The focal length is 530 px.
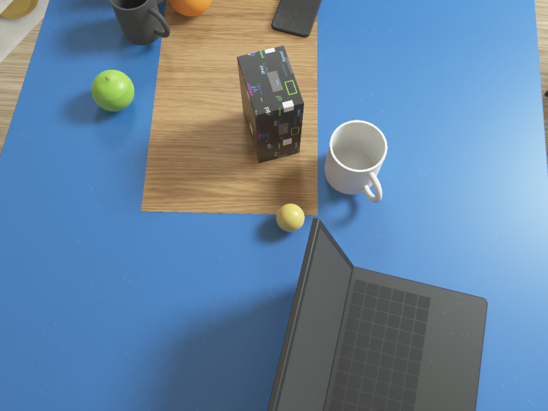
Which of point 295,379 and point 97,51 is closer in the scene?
point 295,379

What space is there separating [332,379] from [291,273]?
0.162 m

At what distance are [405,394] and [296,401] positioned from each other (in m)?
0.191

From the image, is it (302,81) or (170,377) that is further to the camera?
(302,81)

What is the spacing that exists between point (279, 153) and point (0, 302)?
0.476 meters

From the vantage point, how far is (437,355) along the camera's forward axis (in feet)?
2.436

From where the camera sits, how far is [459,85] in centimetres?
90.8

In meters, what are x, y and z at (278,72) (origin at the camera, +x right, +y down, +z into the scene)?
(0.006, -0.184, 0.735)

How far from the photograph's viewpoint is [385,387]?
0.727 m

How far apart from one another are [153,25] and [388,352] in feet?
2.150

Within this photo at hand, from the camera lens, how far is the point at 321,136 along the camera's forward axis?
2.871ft

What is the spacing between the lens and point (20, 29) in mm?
2079

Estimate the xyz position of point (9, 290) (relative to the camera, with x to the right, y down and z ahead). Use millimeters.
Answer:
(-395, 127, 788)

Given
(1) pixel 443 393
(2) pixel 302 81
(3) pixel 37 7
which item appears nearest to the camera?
(1) pixel 443 393

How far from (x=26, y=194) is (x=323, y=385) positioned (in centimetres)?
54.4

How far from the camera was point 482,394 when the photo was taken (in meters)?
0.736

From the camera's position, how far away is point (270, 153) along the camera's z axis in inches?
32.81

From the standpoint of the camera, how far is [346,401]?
2.368ft

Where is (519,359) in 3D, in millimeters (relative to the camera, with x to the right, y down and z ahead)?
(349, 219, 752)

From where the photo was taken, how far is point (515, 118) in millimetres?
885

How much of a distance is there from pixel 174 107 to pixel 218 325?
0.372 metres

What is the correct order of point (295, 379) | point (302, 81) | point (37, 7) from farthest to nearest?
1. point (37, 7)
2. point (302, 81)
3. point (295, 379)
